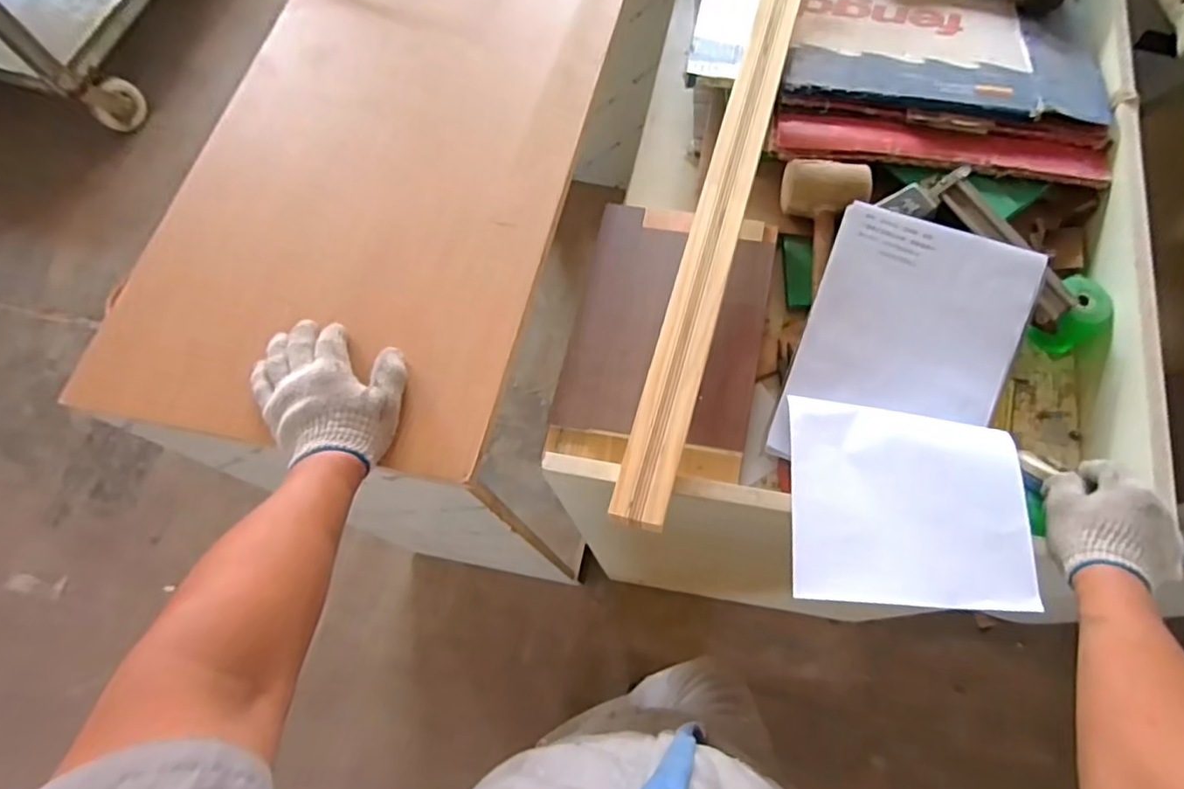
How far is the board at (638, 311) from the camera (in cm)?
66.3
